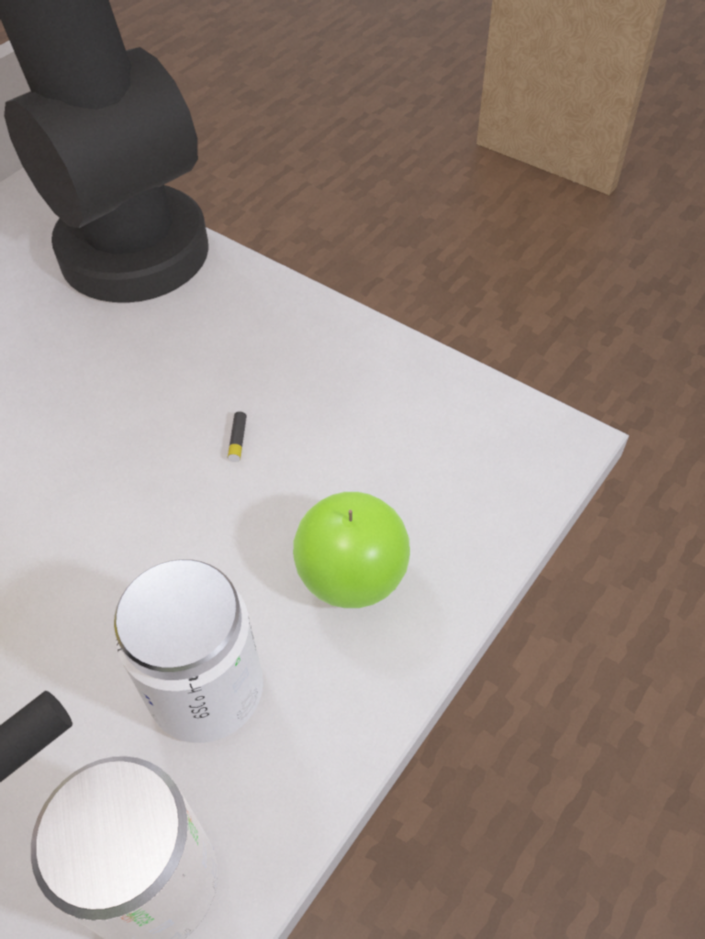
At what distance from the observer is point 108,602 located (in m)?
0.604

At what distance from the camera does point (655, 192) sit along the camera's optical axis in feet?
6.046

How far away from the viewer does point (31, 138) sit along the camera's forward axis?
686 millimetres

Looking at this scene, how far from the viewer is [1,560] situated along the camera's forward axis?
0.626 meters

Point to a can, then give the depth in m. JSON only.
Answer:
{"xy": [124, 852], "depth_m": 0.403}

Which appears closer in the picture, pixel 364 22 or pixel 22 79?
pixel 22 79

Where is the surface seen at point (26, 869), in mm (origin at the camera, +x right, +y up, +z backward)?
(-189, -232, -502)

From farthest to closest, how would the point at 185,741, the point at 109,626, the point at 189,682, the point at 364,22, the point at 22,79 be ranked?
the point at 364,22 → the point at 22,79 → the point at 109,626 → the point at 185,741 → the point at 189,682

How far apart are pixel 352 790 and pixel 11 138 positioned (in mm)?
587

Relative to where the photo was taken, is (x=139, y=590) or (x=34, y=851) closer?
(x=34, y=851)

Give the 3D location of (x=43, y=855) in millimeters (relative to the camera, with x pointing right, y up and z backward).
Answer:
(-144, -180, -403)

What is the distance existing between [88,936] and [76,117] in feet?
1.856

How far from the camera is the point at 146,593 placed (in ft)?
1.591

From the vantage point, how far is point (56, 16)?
0.627 meters

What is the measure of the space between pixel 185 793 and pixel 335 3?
235.4cm

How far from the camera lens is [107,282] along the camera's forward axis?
76.3 centimetres

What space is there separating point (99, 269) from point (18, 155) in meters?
0.112

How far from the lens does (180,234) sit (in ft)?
2.588
